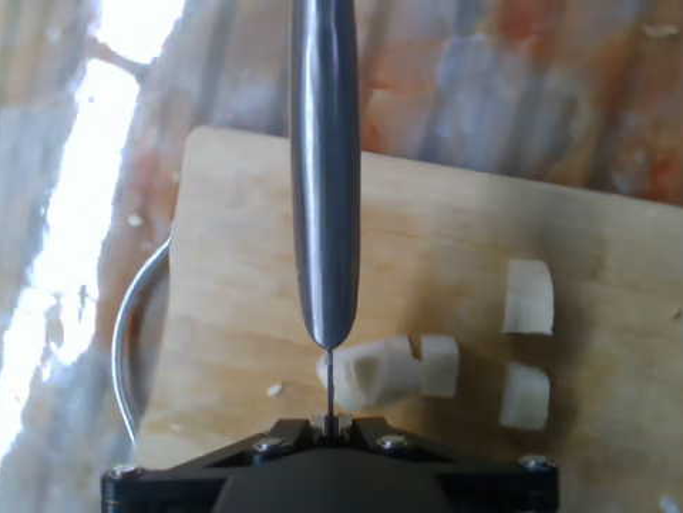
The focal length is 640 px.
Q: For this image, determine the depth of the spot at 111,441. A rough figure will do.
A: roughly 0.36 m
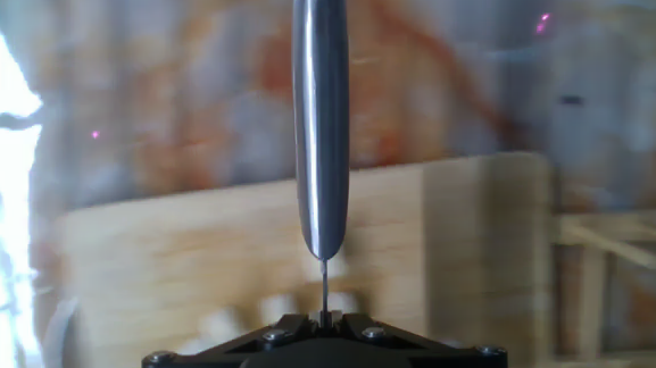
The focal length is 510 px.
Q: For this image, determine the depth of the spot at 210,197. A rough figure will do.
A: roughly 0.36 m
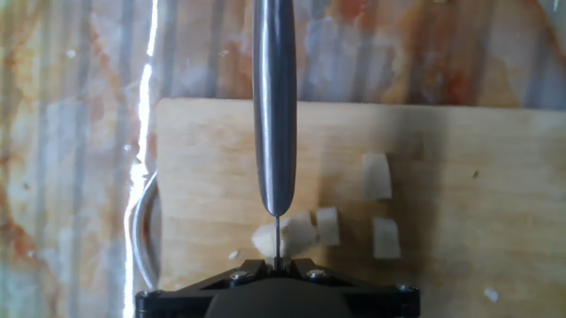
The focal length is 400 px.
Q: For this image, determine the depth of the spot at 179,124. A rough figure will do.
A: roughly 0.32 m
